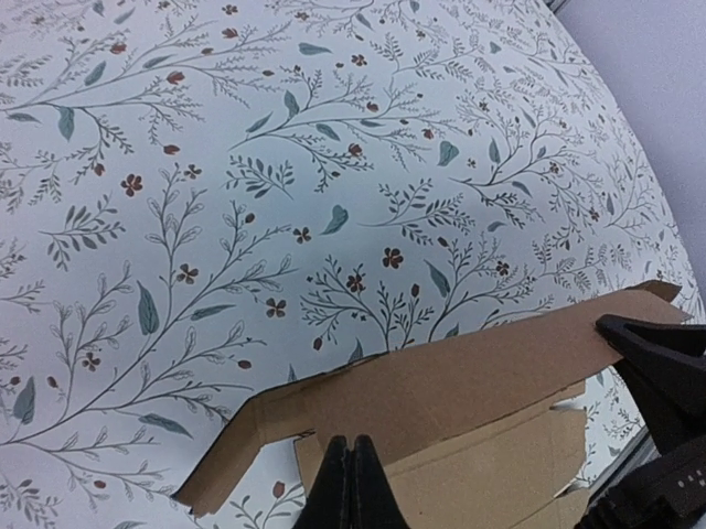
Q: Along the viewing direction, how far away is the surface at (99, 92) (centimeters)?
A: 24.4
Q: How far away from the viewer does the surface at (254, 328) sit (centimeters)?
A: 23.2
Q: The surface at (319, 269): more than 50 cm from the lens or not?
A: No.
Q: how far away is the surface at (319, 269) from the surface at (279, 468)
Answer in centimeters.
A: 13.6
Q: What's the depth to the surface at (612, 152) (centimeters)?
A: 44.0
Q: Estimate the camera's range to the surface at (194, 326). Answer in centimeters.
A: 22.1
